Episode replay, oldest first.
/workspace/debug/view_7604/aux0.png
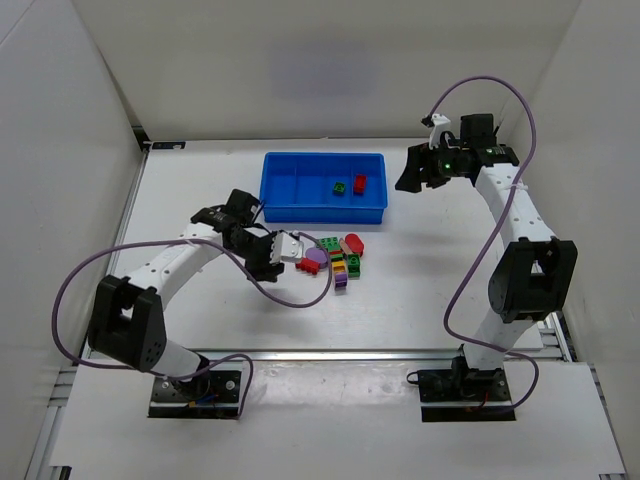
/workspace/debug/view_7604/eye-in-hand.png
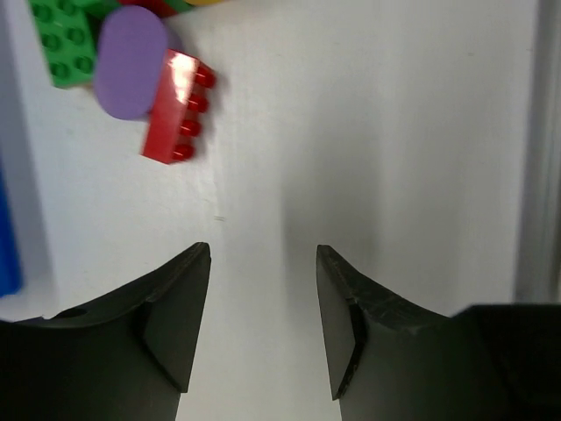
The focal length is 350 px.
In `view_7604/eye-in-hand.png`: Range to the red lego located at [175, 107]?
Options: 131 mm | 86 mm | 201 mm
201 mm
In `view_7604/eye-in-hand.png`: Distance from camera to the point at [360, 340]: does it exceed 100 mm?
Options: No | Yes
No
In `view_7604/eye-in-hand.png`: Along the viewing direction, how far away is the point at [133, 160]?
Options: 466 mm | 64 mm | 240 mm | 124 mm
240 mm
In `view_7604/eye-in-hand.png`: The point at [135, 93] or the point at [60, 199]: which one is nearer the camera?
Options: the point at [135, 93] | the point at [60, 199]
the point at [135, 93]
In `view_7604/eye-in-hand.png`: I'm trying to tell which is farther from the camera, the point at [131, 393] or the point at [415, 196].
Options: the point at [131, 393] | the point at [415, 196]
the point at [415, 196]
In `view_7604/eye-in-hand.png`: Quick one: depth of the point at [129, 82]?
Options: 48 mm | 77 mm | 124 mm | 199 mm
199 mm
